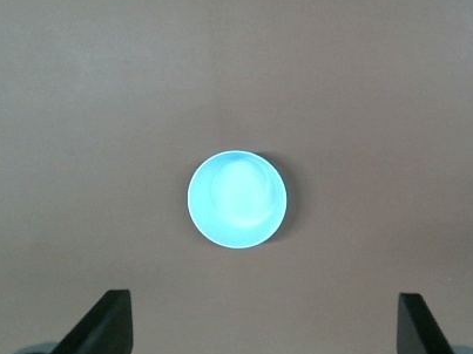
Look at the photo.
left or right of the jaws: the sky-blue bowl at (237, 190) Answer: Left
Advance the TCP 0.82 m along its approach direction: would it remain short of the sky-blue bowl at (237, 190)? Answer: Nope
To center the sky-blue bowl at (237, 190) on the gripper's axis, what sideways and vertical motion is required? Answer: 0.063 m to the left, then 0.055 m down
